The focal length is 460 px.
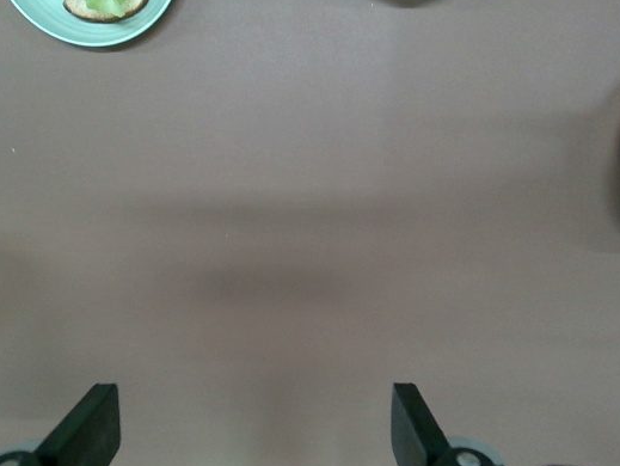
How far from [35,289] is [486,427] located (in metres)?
0.631

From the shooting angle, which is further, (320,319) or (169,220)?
(320,319)

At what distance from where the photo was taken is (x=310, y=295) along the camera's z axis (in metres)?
0.592

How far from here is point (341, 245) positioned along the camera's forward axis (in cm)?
57.6

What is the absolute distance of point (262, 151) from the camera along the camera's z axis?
0.540 metres

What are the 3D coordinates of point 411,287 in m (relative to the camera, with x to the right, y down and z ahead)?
(0.128, 0.069, 0.597)

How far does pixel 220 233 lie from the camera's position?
563 millimetres

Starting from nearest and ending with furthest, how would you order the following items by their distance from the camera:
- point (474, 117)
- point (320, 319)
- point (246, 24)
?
point (246, 24) < point (474, 117) < point (320, 319)

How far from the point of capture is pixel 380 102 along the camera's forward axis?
1.751ft

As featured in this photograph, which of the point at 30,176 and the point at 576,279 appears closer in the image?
the point at 30,176

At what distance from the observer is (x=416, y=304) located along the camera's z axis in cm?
60.3

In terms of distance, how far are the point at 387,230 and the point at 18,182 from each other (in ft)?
1.477

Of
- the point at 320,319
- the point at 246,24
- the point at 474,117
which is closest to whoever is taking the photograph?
the point at 246,24

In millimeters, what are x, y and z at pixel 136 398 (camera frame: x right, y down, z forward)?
(-235, 224, 619)

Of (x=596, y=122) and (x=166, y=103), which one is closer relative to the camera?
(x=166, y=103)

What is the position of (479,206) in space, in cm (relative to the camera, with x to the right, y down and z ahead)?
(20.6, -3.3, 57.4)

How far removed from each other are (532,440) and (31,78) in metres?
0.798

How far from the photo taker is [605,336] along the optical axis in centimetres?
63.2

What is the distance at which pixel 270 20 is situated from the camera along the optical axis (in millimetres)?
503

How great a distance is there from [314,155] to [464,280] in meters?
0.248

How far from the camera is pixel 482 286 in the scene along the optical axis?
0.602 meters

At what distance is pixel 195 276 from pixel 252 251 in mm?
80

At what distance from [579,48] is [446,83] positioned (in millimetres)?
155
